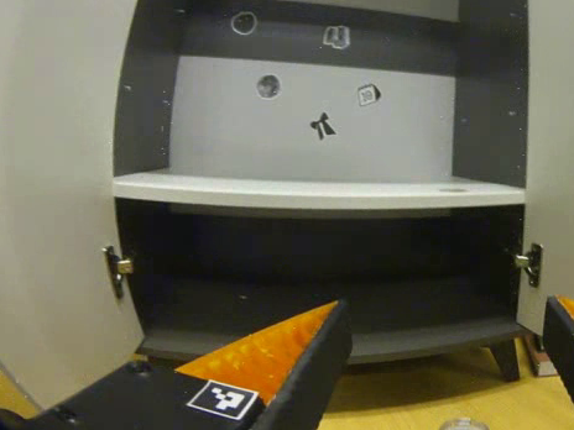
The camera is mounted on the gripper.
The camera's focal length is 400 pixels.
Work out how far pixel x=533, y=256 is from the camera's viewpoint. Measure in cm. 37.1 centimetres.
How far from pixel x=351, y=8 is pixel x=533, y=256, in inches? 20.4 inches.
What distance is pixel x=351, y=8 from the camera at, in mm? 566 millimetres.
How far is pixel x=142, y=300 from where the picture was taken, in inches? 18.0 inches.
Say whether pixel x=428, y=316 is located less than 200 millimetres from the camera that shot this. Nope.
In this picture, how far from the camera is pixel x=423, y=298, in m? 0.546 metres.
